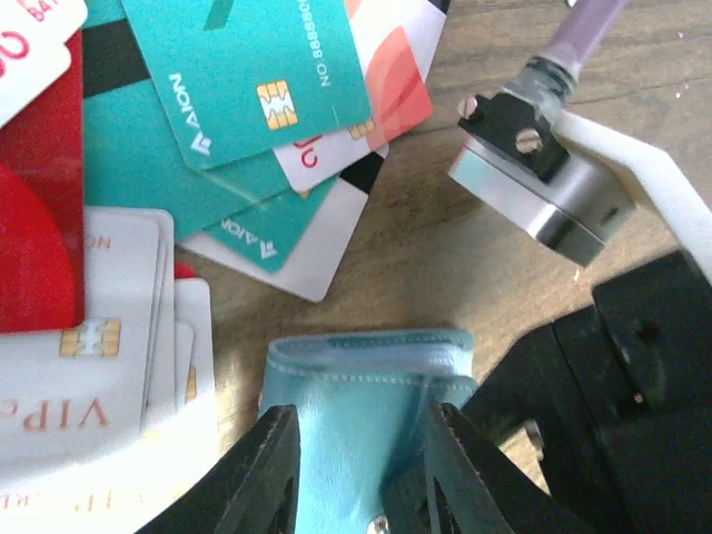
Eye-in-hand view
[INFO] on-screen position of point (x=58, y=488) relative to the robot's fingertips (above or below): below
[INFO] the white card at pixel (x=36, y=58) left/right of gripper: left
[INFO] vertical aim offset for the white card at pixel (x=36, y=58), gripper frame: up: 7.4 cm
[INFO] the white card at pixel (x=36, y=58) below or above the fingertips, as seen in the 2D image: above
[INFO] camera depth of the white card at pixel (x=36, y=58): 8.4 cm
